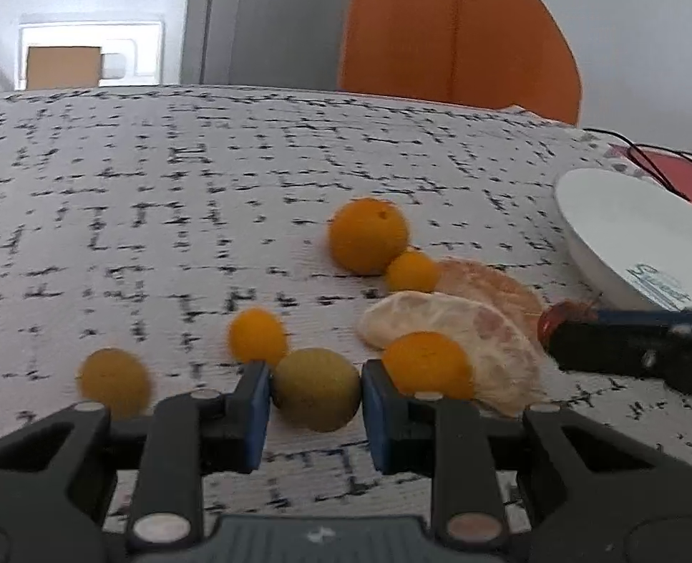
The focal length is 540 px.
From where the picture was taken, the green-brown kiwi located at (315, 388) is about 14.4 centimetres away.
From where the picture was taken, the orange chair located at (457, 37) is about 80.8 centimetres away.
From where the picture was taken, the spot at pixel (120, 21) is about 137.7 centimetres away.
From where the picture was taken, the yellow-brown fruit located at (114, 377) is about 17.2 centimetres away.
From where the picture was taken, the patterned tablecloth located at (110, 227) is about 26.2 centimetres away.
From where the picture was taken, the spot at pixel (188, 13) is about 142.4 centimetres away.
